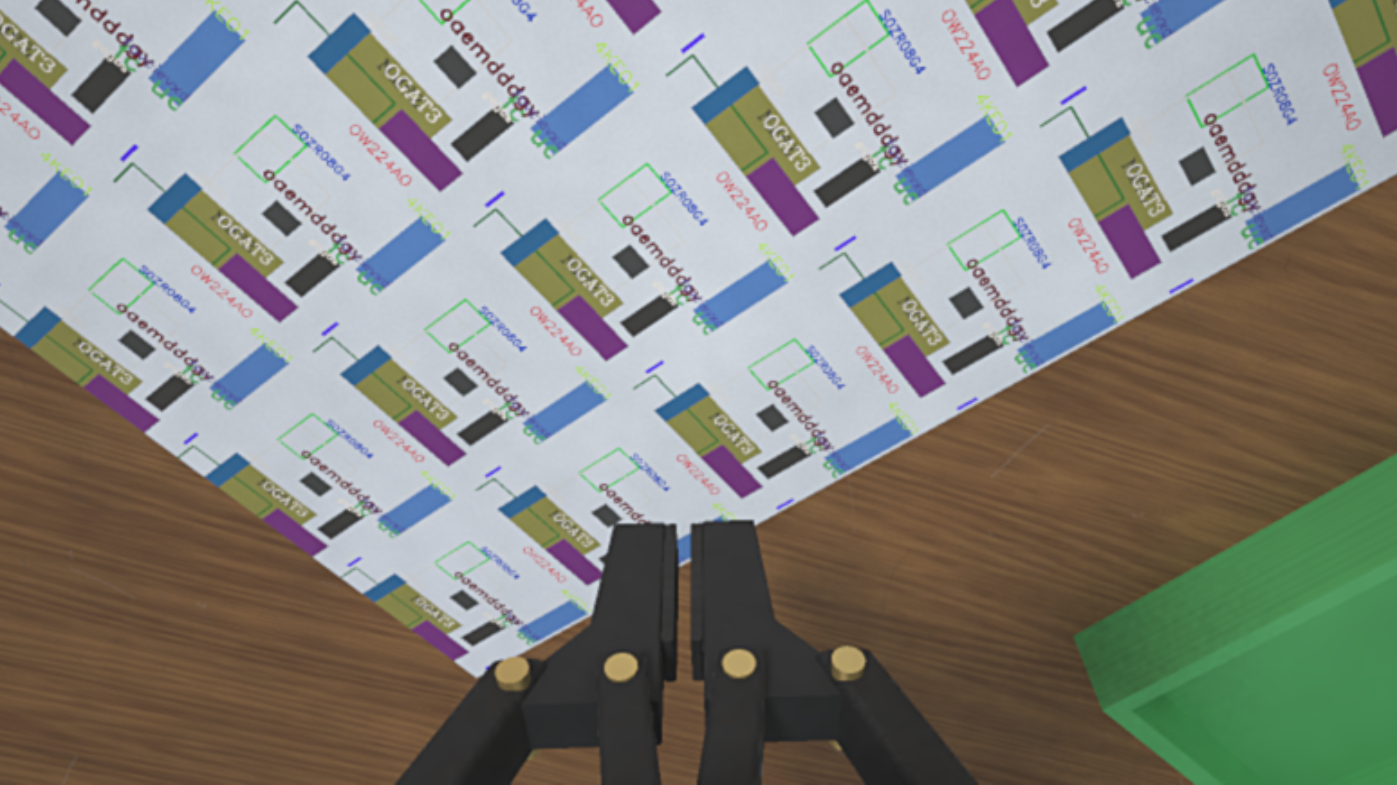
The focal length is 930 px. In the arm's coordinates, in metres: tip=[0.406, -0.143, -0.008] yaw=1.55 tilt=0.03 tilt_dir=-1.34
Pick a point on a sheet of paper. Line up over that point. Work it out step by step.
Sheet of paper: pixel (638, 193)
Where the gripper would land: (696, 331)
Gap right in the picture ≈ -0.011 m
Gap up in the picture ≈ 0.035 m
Picture right, in the arm's axes = (cos(yaw), sin(yaw)) = (cos(1.55), sin(1.55)) = (0.021, 1.000)
Picture up, in the arm's axes = (-sin(yaw), cos(yaw)) = (-1.000, 0.021)
Move = gap right * picture right + gap up * picture up = -0.011 * (0.021, 1.000) + 0.035 * (-1.000, 0.021) = (-0.035, -0.010) m
New position = tip + move = (0.406, -0.143) + (-0.035, -0.010) = (0.371, -0.153) m
Length of the move = sqrt((-0.035)^2 + (-0.010)^2) = 0.036 m
Lined up before moving (within 0.02 m)? 0.036 >= 0.02, so no
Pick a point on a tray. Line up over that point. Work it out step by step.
Tray: pixel (1331, 672)
Where the gripper would land: (696, 331)
Gap right in the picture ≈ 0.184 m
Gap up in the picture ≈ -0.120 m
Picture right, in the arm's axes = (cos(yaw), sin(yaw)) = (cos(1.55), sin(1.55)) = (0.021, 1.000)
Picture up, in the arm's axes = (-sin(yaw), cos(yaw)) = (-1.000, 0.021)
Move = gap right * picture right + gap up * picture up = 0.184 * (0.021, 1.000) + (-0.120) * (-1.000, 0.021) = (0.124, 0.181) m
New position = tip + move = (0.406, -0.143) + (0.124, 0.181) = (0.530, 0.038) m
Length of the move = sqrt(0.124^2 + 0.181^2) = 0.219 m
Lined up before moving (within 0.02 m)? 0.219 >= 0.02, so no
